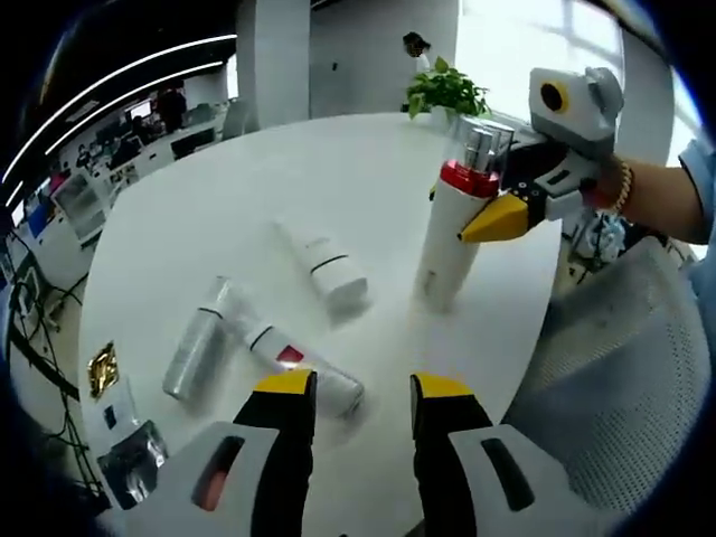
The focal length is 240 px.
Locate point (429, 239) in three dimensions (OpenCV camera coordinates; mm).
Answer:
(52, -22, 180)

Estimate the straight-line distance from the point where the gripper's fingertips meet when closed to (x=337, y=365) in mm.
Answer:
58

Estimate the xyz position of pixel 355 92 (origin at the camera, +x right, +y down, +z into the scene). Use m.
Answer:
(-0.103, -2.458, 2.650)

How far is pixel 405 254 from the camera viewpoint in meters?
0.27

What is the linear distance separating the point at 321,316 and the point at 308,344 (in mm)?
30

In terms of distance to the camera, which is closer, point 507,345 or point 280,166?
point 507,345

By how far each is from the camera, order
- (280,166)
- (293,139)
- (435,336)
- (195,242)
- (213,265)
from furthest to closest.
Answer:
(293,139), (280,166), (195,242), (213,265), (435,336)

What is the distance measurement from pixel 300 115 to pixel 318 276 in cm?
318.8

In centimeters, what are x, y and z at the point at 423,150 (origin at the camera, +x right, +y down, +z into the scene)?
(18.2, -35.2, 63.0)

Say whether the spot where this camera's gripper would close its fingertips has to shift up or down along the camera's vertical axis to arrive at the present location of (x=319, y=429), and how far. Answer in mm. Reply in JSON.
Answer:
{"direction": "down", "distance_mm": 61}

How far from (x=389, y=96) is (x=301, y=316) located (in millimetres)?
3151

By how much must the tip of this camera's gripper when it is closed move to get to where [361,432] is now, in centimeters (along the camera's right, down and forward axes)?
(0.2, 6.3, 1.1)

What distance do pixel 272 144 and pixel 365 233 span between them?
1.933 ft

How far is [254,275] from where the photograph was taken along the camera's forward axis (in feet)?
0.79

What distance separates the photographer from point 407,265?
258mm

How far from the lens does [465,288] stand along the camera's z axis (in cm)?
23.6

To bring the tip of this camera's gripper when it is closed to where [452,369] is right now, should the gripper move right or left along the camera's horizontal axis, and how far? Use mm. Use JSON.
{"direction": "right", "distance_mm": 76}

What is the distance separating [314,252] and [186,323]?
156 millimetres

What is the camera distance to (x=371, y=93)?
2.52m

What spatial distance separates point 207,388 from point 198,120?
12.135 feet

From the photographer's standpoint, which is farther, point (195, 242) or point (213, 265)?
point (195, 242)

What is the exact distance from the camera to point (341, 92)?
2.76m

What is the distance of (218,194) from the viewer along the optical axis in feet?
1.29

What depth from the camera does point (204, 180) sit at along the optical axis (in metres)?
0.46

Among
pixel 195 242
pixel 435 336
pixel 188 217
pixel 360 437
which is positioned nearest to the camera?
pixel 360 437

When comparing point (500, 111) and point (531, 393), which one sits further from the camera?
point (500, 111)

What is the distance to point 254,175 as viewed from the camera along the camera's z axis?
0.46 m
